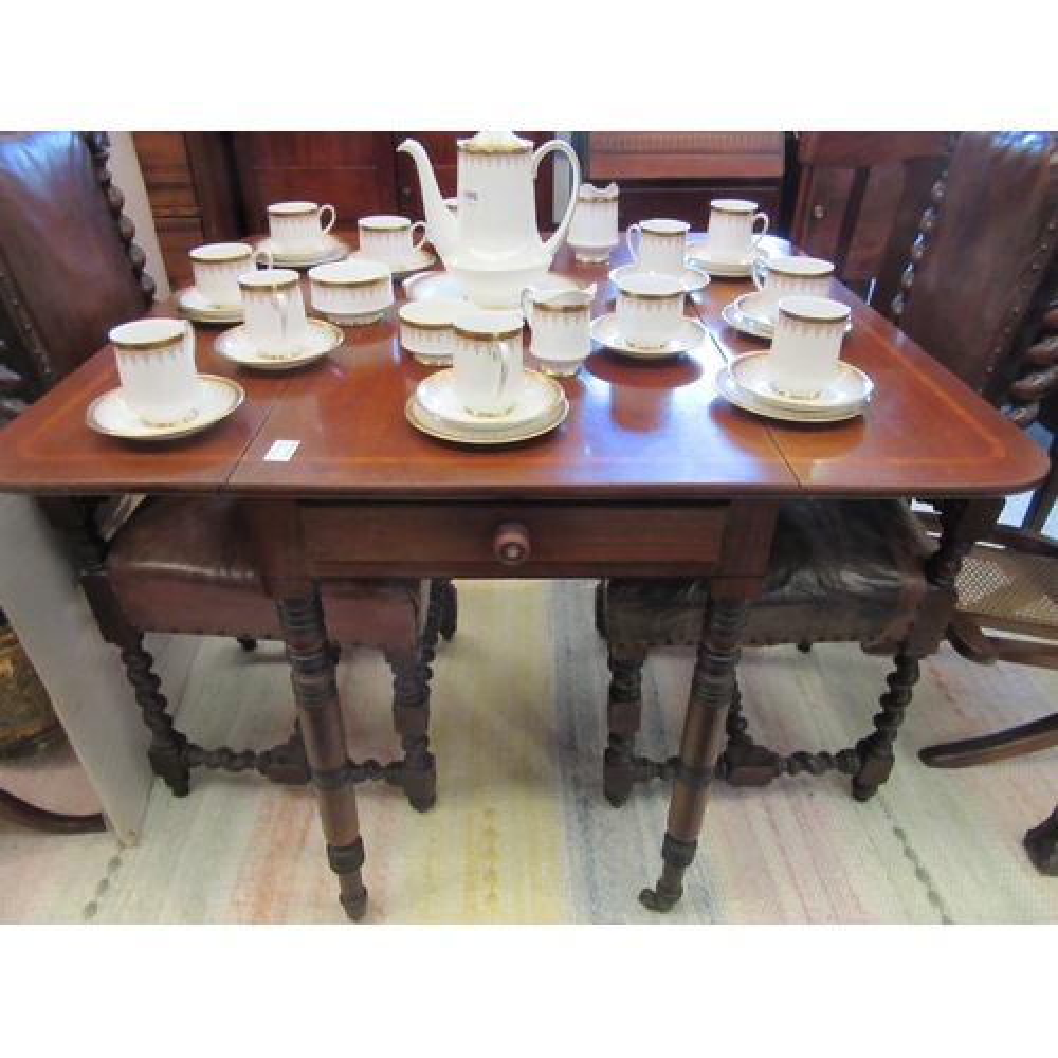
* **distance to the coffee pot @ [494, 214] minus distance to the table drawer @ [511, 540]:** 20.0 cm.
* **lens-to-saucer @ [455, 290] distance:** 118.9 cm.
* **depth to the point at [530, 540]:** 91.2 cm.
* **camera depth of the point at [475, 407]:** 93.2 cm.
* **camera depth of the point at [927, 826]:** 129.2 cm.
